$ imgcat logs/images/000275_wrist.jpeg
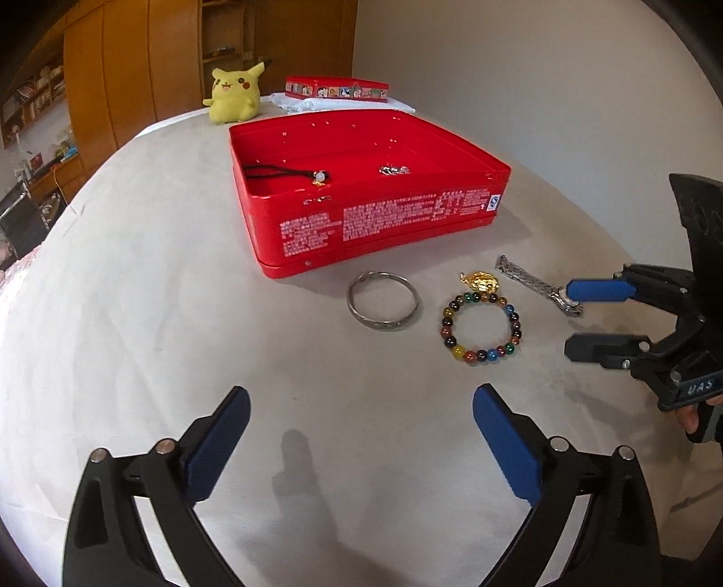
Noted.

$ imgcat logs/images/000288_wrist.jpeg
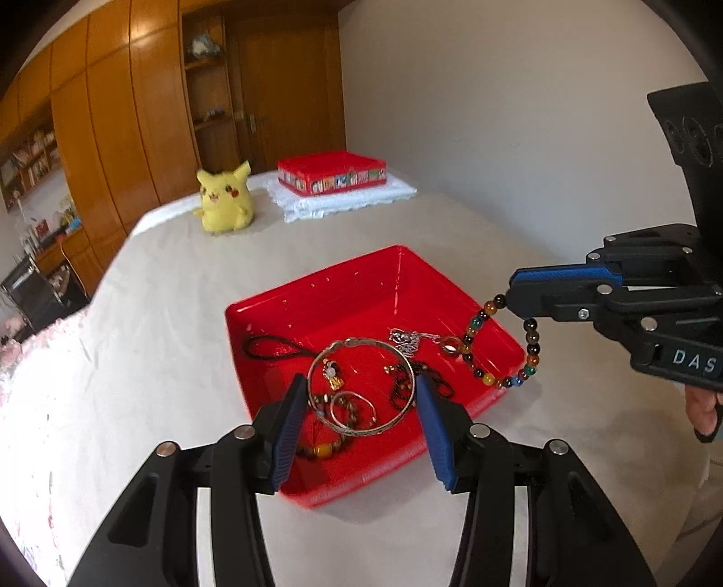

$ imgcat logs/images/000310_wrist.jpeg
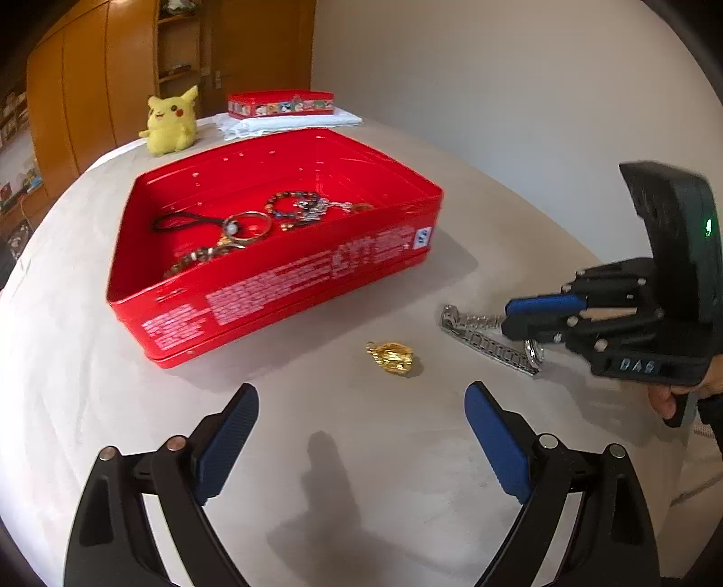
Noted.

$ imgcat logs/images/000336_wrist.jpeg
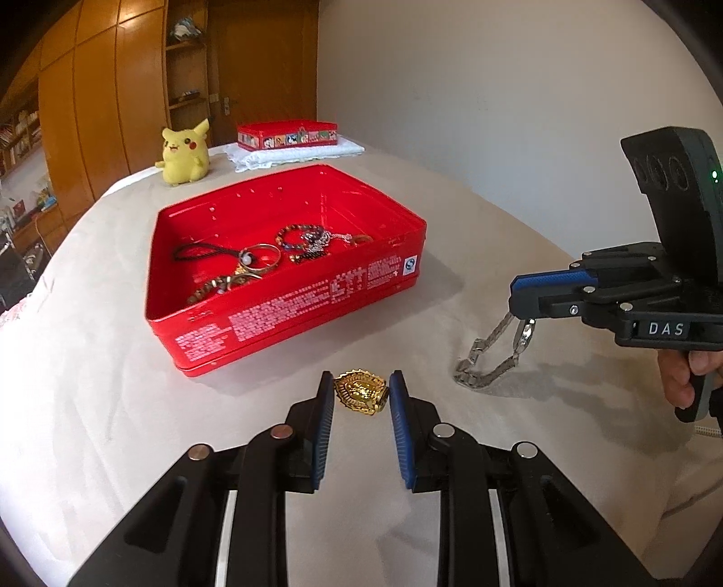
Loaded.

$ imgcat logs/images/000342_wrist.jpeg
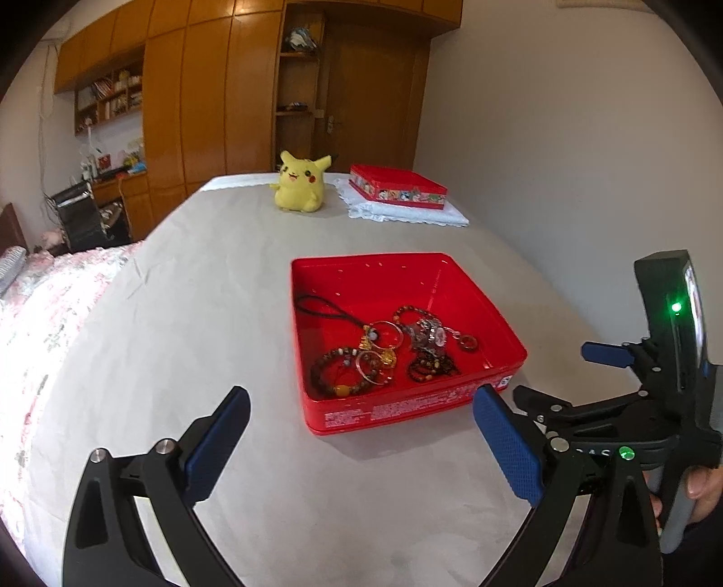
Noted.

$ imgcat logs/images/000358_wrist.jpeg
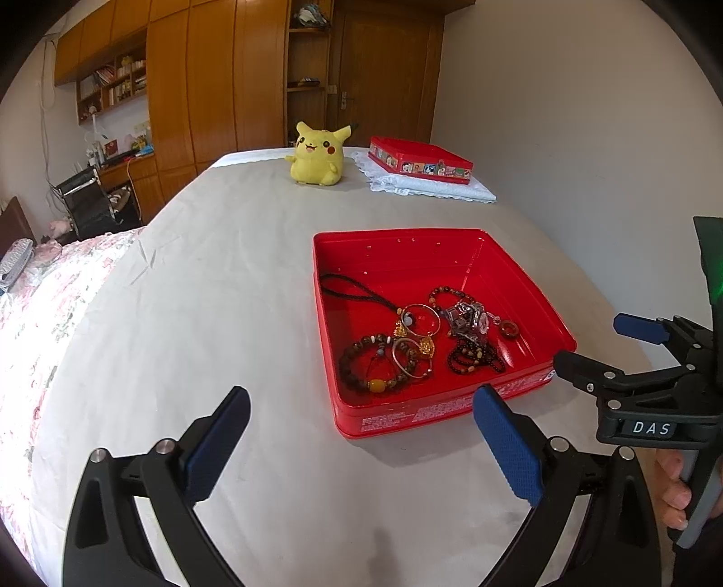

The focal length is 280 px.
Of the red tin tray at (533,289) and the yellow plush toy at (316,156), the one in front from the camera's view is the red tin tray.
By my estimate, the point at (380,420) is 0.20 metres from the camera.
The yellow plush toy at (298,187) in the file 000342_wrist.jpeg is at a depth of 0.62 metres.
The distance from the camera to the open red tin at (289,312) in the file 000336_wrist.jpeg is 0.21 metres.
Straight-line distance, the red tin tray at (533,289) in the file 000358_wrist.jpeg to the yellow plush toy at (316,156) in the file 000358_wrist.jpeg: 0.51 metres.
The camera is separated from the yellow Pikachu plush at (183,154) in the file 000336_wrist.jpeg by 0.47 metres.
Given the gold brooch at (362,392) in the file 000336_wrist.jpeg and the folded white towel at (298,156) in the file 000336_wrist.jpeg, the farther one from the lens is the folded white towel.
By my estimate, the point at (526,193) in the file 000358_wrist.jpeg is 1.22 metres from the camera.
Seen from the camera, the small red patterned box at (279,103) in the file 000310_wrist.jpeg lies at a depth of 0.52 metres.
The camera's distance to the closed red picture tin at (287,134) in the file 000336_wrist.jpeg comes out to 0.61 metres.
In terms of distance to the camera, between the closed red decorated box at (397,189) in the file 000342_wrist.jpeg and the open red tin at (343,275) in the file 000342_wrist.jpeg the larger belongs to the closed red decorated box.
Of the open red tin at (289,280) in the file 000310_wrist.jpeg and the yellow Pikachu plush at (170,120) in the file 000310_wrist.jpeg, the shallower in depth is the open red tin.
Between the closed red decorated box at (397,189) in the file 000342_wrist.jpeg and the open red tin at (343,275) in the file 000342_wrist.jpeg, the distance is 0.43 metres.
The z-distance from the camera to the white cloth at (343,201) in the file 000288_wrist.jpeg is 0.62 metres.
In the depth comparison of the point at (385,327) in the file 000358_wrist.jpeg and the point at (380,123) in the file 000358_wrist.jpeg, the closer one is the point at (385,327) in the file 000358_wrist.jpeg.
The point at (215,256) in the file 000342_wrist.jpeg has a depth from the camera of 0.48 metres.
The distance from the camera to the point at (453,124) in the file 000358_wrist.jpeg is 1.84 metres.
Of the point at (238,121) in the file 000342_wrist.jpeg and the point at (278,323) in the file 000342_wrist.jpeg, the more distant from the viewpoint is the point at (238,121) in the file 000342_wrist.jpeg.
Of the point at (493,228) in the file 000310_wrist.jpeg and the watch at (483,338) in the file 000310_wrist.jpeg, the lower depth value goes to the watch at (483,338) in the file 000310_wrist.jpeg.
